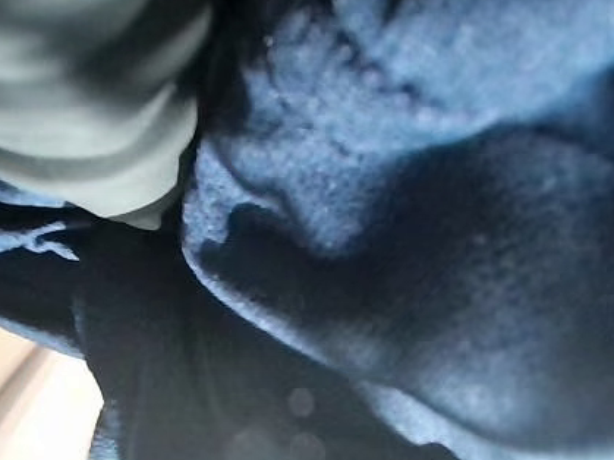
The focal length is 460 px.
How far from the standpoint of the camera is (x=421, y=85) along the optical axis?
6.9cm

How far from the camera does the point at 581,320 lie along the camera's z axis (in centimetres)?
7.5

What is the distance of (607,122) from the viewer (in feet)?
0.229

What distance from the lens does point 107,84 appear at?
67mm

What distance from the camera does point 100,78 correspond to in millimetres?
66

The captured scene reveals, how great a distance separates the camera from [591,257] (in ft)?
0.243

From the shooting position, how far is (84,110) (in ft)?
0.220

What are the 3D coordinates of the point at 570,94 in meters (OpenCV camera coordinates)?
(0.036, -0.019, 0.070)

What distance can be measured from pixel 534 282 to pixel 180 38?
65 mm

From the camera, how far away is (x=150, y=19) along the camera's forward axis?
0.065m

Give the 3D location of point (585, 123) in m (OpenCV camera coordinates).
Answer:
(0.039, -0.015, 0.071)

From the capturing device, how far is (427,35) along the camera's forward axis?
6.6cm

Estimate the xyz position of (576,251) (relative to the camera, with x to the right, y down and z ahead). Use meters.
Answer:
(0.040, 0.003, 0.075)

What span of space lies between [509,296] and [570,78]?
3.2 centimetres
